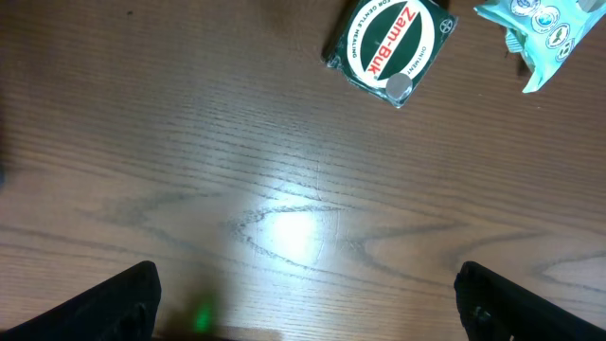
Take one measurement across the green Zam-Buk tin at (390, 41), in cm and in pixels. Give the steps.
Physical size: about 5.9 cm
Edges: (350, 16), (429, 65)
Size in pixels = sqrt((429 - 350)^2 + (65 - 16)^2) = 93 px
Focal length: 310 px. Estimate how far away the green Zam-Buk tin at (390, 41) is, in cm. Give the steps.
Depth = focal length * physical size / size in pixels = 310 * 5.9 / 93 = 19.7 cm
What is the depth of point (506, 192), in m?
0.269
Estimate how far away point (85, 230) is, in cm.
27.4
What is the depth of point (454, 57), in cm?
21.9
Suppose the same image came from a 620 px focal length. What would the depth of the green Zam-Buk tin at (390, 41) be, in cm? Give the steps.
Depth = focal length * physical size / size in pixels = 620 * 5.9 / 93 = 39.3 cm
